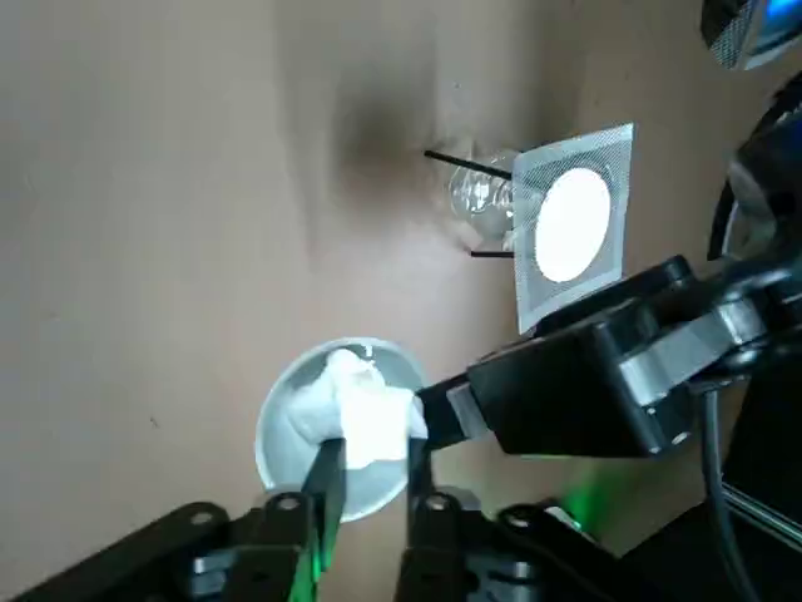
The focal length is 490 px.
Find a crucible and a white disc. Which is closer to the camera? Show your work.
Crucible: at (277, 442), depth ≈ 18.2 cm
White disc: at (572, 226), depth ≈ 33.3 cm
Compare the depths: 18.2 < 33.3
Closer: crucible
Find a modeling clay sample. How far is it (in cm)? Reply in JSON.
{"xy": [328, 398], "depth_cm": 15.2}
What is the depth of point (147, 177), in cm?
30.6
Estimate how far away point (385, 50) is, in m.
0.362
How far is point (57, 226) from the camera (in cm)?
28.9
